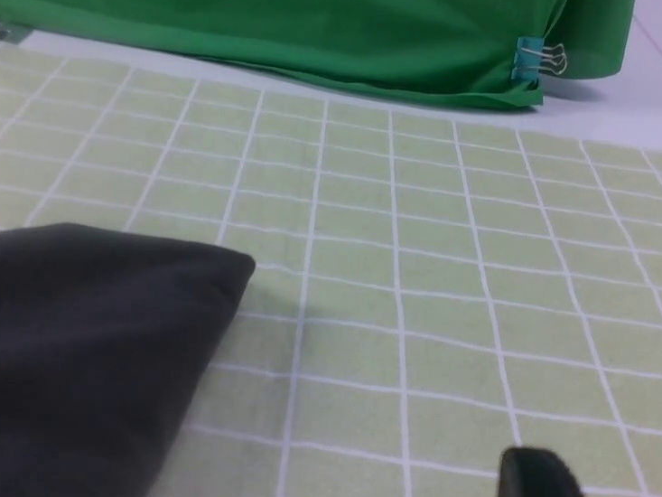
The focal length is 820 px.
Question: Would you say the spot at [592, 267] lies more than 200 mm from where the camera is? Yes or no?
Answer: yes

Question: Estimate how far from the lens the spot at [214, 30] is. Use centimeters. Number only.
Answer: 65.4

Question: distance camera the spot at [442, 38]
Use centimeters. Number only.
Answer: 62.4

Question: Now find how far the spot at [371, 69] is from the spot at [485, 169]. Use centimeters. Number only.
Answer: 14.1

